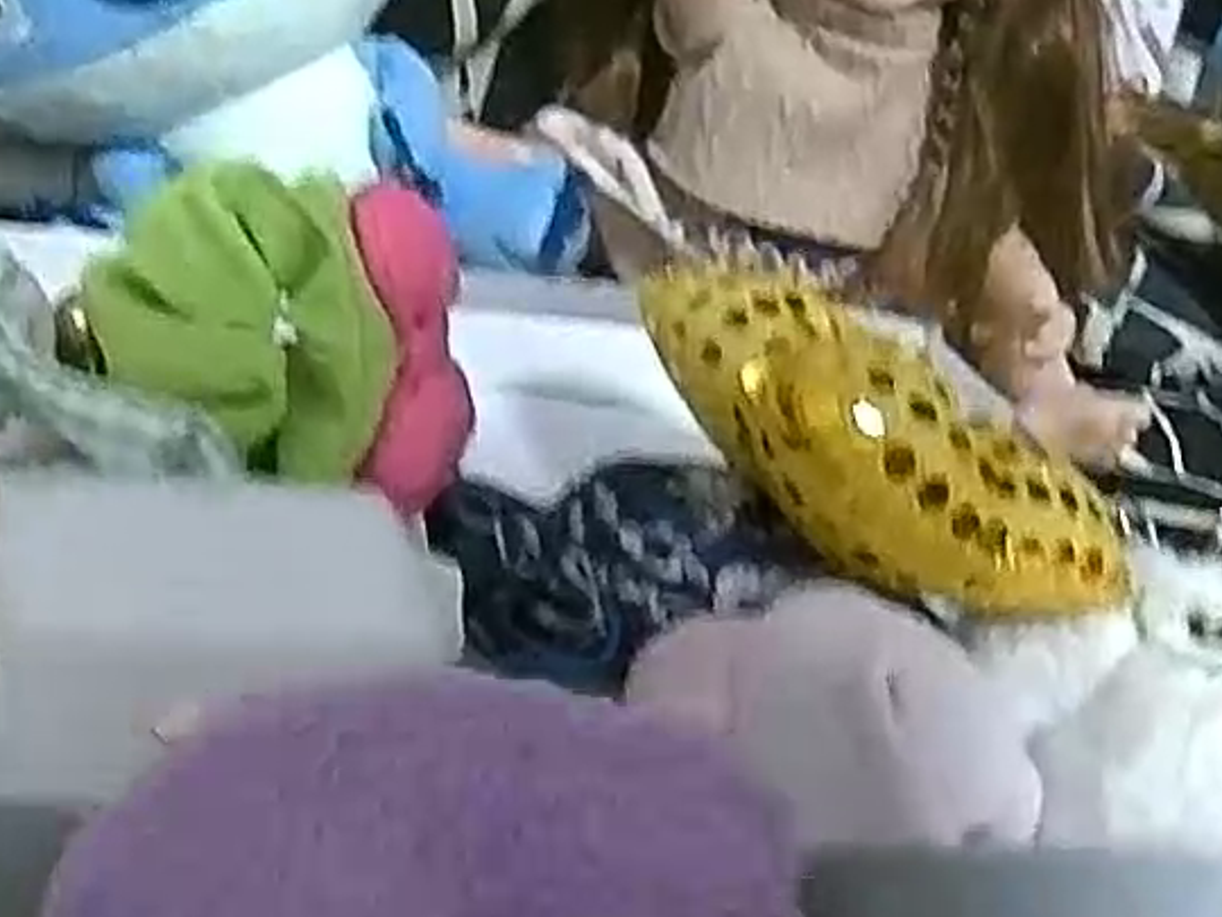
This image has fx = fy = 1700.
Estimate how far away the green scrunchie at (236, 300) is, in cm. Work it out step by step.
Real size ≈ 5.8 cm
Edges: (124, 221), (392, 382)
Size in the image = √((392 - 124)² + (382 - 221)²) = 313 px
Distance = focal length × real size / size in the image = 1700 × 5.8 / 313 = 31.5 cm
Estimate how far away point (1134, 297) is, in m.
0.593
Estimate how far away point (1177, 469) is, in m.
0.518
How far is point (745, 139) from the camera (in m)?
0.511
